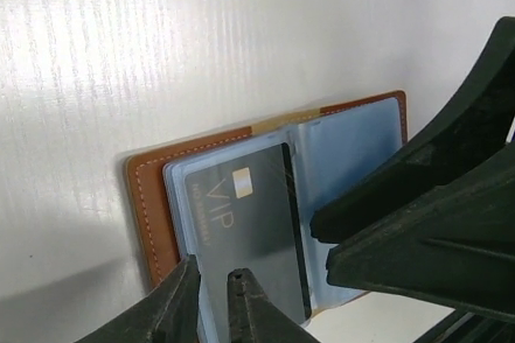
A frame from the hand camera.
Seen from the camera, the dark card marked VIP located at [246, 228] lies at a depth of 19 cm.
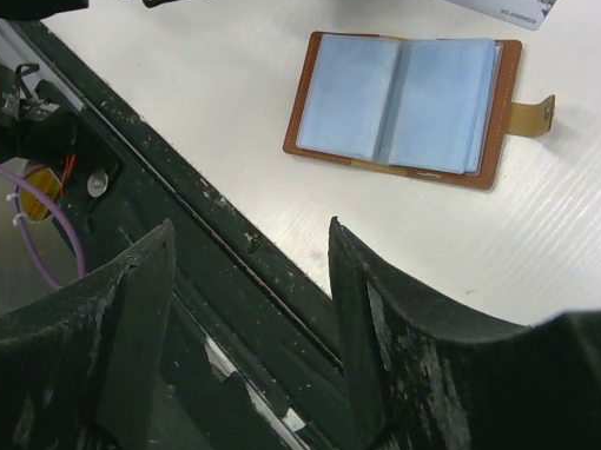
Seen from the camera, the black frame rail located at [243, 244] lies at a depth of 40 cm.
